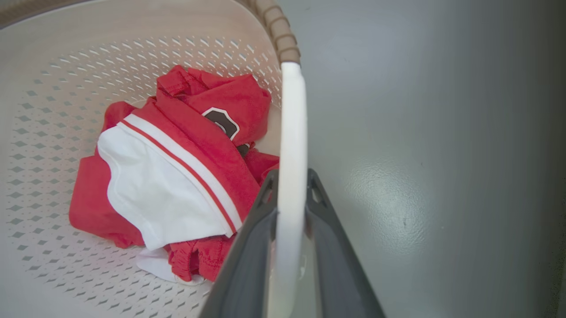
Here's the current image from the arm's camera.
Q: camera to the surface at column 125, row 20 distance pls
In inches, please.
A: 6.3
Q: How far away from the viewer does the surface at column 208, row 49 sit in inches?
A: 7.0
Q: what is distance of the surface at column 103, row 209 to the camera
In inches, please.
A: 8.3
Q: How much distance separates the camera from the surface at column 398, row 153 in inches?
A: 9.0
